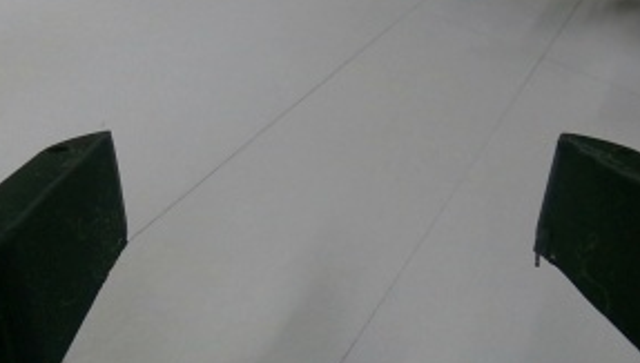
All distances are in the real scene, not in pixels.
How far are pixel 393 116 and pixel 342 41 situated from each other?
77mm

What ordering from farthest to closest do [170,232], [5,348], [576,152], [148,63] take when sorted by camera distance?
1. [148,63]
2. [170,232]
3. [576,152]
4. [5,348]

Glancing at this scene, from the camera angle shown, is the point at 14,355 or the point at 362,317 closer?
the point at 14,355

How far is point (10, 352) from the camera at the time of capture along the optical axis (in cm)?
6.4

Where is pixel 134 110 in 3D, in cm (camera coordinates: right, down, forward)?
(-9.2, -3.5, 23.8)

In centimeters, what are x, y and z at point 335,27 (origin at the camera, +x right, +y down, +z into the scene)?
(1.0, -10.0, 31.8)

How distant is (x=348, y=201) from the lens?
0.21 metres

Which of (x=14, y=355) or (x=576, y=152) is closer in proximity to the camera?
(x=14, y=355)

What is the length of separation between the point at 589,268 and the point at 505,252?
0.12m

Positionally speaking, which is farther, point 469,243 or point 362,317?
point 469,243

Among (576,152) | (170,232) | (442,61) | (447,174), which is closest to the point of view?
(576,152)

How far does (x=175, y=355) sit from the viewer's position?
0.508ft

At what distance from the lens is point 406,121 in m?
0.26

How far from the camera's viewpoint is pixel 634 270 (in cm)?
7.5

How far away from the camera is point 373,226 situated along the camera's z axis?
204 mm

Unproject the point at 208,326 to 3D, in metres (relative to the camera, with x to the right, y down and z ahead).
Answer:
(-0.038, 0.050, 0.163)

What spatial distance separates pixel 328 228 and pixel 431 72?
0.14 meters

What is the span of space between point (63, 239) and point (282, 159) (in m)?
0.15

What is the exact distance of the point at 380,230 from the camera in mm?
203

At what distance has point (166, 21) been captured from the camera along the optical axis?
0.30 meters

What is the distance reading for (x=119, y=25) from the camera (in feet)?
0.95

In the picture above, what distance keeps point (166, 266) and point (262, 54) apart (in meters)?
0.15

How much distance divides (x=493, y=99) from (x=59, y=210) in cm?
25.4
